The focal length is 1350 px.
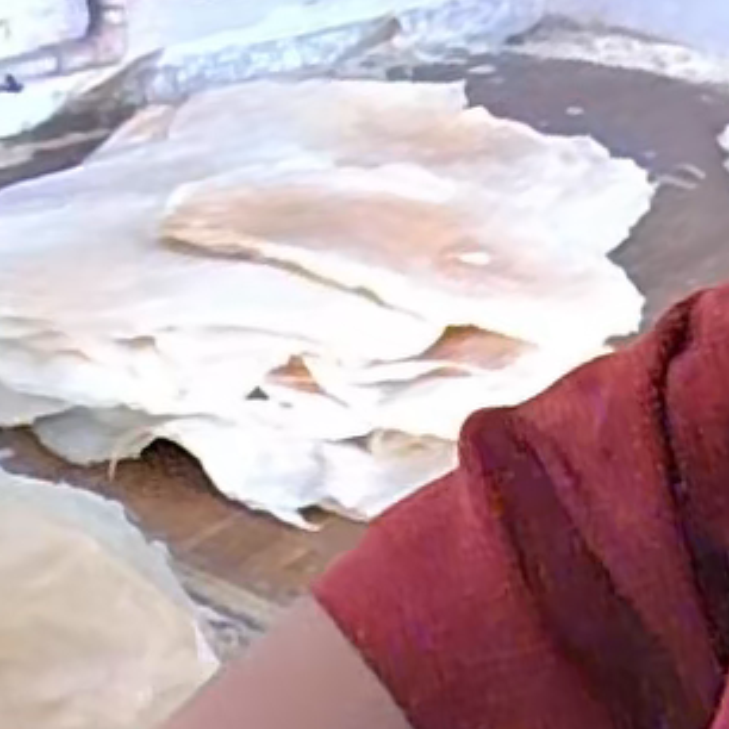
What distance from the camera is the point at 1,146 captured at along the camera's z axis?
135.0 cm

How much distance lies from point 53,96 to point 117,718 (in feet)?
3.20

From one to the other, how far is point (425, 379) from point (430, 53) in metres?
1.35

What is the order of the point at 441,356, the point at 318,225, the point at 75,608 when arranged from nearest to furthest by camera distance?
the point at 75,608
the point at 441,356
the point at 318,225

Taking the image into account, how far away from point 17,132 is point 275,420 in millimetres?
720

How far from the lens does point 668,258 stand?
1.23 m

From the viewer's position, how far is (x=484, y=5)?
2190 millimetres

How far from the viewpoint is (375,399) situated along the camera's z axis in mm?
800

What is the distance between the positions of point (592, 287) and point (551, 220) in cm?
18.5

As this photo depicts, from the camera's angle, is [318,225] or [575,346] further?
[318,225]

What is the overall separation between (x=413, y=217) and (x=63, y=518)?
48.1 cm

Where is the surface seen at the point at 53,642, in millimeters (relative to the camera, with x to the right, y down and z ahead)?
(-138, 123, 599)

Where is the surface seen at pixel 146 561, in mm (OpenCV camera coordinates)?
(-103, 92, 636)

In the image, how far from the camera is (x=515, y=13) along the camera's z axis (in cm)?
225.3

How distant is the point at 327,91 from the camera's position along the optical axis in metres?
1.40

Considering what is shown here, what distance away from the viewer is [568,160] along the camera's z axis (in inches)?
49.42

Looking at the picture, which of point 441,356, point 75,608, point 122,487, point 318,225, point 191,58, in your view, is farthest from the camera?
point 191,58

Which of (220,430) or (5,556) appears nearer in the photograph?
(5,556)

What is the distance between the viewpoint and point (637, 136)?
63.54 inches

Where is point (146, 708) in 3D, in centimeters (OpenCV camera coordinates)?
(-9.1, 14.3, 56.6)

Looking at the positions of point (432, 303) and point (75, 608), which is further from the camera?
point (432, 303)

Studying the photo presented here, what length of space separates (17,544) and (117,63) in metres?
0.94

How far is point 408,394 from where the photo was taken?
2.653ft
